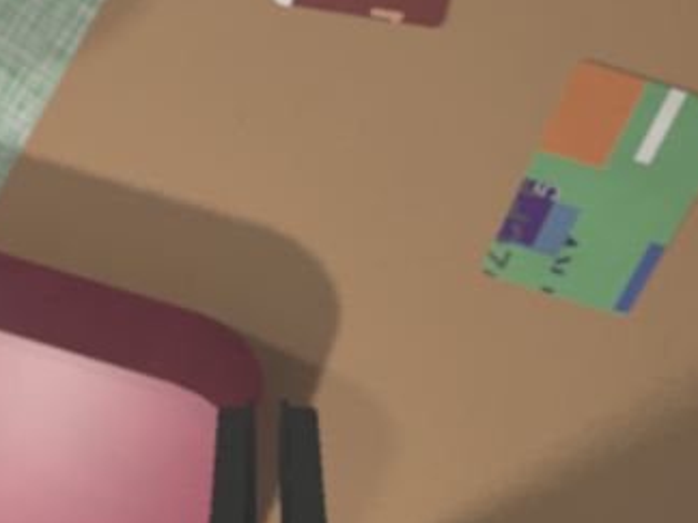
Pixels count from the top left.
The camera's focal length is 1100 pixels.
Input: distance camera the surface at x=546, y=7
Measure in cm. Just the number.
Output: 34.0
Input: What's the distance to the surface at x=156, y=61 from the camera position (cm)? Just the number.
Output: 36.1
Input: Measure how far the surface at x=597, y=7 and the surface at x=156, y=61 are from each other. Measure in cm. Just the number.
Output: 14.2
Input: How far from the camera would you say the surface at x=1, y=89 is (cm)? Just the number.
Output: 37.4
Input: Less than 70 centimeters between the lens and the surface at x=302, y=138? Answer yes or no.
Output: Yes
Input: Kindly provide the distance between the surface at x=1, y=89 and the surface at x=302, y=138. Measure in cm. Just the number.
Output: 10.8
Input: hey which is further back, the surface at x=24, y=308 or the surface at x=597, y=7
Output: surface at x=24, y=308
